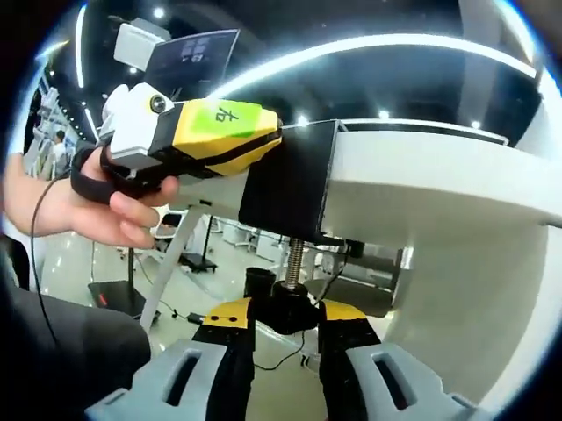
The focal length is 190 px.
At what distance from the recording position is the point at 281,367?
0.666m

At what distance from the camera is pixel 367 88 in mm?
2152

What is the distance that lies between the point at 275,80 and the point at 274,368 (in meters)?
3.435

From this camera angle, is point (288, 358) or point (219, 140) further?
point (288, 358)

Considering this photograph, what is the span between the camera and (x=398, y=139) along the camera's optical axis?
0.060m

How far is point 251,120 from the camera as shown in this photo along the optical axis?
0.075 meters

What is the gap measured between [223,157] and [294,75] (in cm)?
305.3

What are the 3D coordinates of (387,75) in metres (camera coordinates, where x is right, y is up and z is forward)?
(1.357, 1.888, 1.777)

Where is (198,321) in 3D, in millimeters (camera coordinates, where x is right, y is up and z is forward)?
(-523, -627, 829)

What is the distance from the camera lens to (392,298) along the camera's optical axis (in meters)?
0.859

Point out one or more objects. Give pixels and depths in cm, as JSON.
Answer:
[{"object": "black clamp fixture", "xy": [290, 180], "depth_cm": 8.2}, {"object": "white desk", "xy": [421, 175], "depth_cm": 5.3}, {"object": "black knob", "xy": [291, 303], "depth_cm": 9.4}]

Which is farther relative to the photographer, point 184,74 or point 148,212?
point 184,74

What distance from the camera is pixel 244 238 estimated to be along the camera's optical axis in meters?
3.458

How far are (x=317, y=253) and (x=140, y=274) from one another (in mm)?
1358

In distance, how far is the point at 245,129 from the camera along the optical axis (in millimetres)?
74

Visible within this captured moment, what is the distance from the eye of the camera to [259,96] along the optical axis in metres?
2.935

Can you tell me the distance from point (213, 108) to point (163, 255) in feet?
6.094

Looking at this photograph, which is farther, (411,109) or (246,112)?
(411,109)
